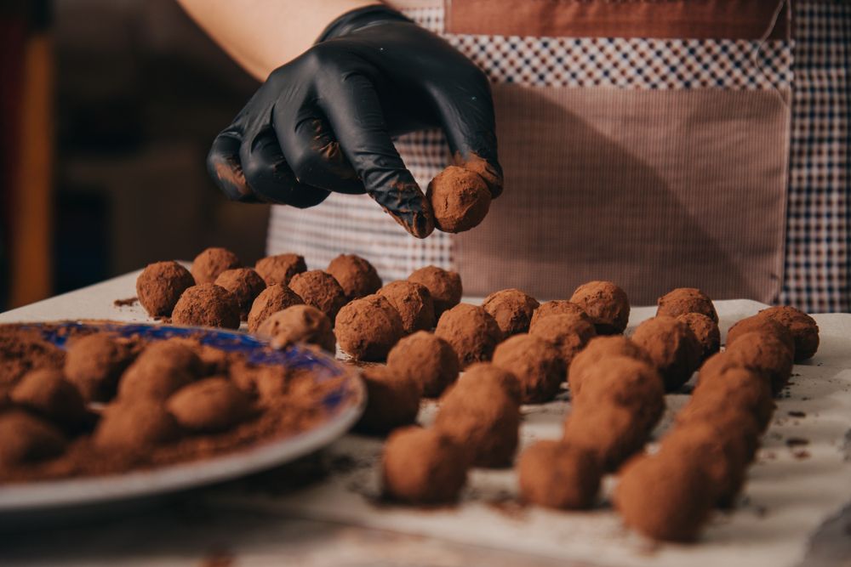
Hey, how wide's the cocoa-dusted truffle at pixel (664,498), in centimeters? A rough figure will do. Roughly 3 centimeters.
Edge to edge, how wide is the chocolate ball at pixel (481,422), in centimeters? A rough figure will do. Roughly 3 centimeters.
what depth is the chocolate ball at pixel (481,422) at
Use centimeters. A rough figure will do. Roughly 48 centimeters.
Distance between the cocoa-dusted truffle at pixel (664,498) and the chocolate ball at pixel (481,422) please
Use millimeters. Roughly 73 millimeters.
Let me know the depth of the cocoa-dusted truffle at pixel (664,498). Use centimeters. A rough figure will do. Roughly 43 centimeters.
